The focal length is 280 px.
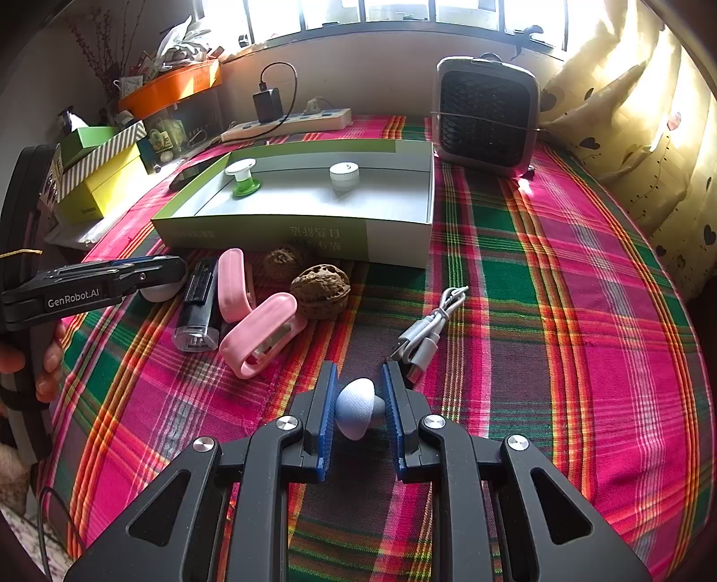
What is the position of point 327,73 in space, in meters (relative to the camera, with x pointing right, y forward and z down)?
(-0.063, 0.443, -0.490)

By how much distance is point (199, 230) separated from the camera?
19.0 centimetres

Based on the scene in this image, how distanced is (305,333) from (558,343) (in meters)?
0.148

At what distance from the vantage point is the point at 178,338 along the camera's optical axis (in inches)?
5.25

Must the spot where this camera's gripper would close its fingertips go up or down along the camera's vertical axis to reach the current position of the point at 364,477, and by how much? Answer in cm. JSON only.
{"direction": "down", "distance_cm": 3.8}

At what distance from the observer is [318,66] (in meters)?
0.434

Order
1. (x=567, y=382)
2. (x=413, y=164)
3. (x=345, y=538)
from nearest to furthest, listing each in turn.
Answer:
(x=345, y=538) < (x=567, y=382) < (x=413, y=164)

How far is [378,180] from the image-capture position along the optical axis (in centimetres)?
24.9

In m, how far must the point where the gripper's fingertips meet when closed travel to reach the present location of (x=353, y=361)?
0.010

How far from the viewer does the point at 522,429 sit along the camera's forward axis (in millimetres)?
104

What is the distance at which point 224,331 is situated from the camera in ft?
0.509

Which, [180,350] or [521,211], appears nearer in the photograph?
[180,350]

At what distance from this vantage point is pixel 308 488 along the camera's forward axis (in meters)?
0.098

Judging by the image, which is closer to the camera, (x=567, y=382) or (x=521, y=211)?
(x=567, y=382)

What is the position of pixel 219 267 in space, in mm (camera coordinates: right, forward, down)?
(-85, 156, -21)

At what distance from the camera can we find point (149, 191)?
36.3 centimetres

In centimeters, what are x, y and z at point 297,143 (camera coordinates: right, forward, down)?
(-6.4, 26.1, -17.1)

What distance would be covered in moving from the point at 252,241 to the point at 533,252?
0.210 m

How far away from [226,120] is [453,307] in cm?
75.1

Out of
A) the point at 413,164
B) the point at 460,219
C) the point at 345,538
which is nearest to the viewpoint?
the point at 345,538

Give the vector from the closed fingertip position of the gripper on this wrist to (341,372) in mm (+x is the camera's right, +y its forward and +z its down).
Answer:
(-8, 5, -1)

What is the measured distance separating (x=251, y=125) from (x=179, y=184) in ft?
0.686

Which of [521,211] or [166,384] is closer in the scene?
[166,384]

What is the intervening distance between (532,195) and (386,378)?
0.254 m

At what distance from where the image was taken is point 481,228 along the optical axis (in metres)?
0.198

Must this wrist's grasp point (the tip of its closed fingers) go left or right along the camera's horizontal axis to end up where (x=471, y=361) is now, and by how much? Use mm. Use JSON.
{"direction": "right", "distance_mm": 58}

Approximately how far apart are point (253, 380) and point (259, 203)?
18.1 centimetres
